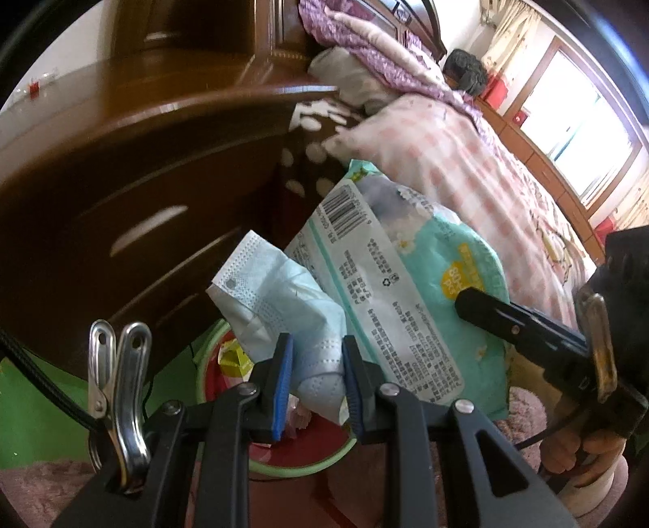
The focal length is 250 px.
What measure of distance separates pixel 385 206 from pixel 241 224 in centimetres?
27.0

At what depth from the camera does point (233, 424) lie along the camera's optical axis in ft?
0.203

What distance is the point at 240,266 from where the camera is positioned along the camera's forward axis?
0.144 m

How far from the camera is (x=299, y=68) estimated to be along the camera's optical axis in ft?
1.130

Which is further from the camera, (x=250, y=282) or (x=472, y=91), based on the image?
(x=472, y=91)

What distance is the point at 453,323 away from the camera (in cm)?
12.1

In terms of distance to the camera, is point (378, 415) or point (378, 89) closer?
point (378, 415)

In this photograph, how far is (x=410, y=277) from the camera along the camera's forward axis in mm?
129

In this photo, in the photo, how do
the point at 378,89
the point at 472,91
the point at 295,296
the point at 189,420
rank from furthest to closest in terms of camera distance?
the point at 472,91, the point at 378,89, the point at 295,296, the point at 189,420

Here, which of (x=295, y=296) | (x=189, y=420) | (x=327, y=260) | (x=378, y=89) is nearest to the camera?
(x=189, y=420)

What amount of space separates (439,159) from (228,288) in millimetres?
253

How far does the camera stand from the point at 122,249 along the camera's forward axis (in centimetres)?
18.5

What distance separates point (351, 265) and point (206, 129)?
0.168m

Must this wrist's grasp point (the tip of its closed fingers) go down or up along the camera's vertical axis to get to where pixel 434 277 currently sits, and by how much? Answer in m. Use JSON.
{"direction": "up", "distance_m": 0.034}

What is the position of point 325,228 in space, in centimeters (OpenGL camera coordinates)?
(0.7, 3.1, -16.0)

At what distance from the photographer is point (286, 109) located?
23.7 cm

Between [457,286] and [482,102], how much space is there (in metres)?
2.651

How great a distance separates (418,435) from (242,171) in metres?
0.295

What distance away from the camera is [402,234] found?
133 millimetres

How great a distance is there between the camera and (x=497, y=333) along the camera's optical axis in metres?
0.104

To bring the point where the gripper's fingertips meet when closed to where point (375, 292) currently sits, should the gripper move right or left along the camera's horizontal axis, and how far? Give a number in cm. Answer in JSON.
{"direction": "right", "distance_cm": 3.5}

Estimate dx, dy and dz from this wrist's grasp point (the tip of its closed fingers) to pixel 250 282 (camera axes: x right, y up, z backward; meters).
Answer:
(-0.037, 0.031, -0.013)

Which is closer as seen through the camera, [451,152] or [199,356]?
[451,152]

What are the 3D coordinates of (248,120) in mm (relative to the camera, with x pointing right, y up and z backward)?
(-65, 154, -205)

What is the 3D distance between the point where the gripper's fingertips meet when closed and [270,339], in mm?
26

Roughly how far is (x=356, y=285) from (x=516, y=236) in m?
0.246

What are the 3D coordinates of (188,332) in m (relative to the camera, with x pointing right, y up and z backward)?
(-0.260, -0.115, -0.457)
